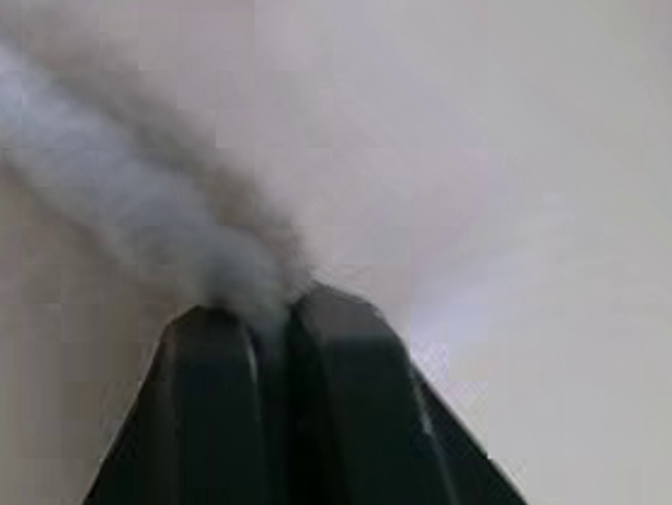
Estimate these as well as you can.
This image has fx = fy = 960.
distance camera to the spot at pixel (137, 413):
8.4 cm.
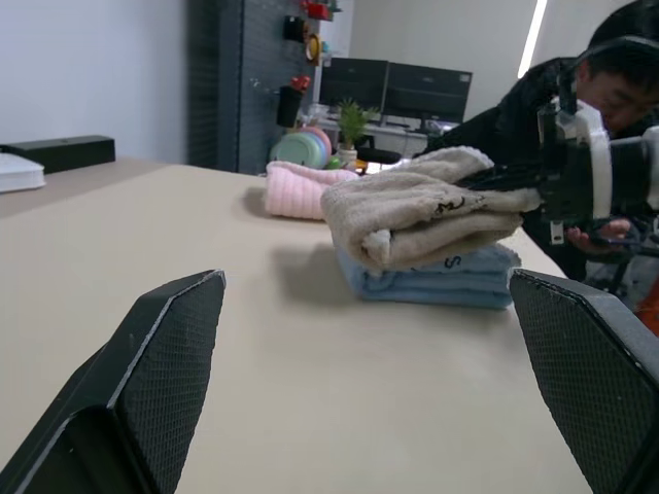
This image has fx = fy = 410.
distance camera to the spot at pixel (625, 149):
27.3 cm.
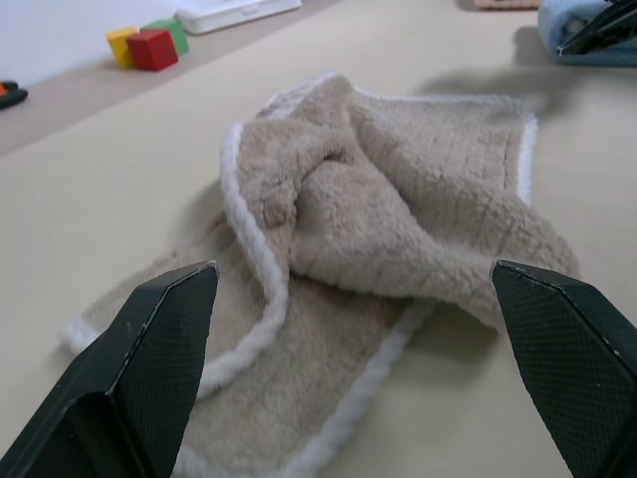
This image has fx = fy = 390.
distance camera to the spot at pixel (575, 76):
32.7 cm.
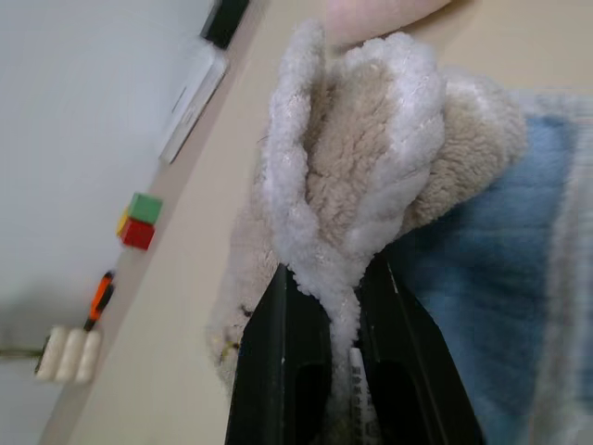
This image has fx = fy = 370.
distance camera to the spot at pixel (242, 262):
11.4 cm.
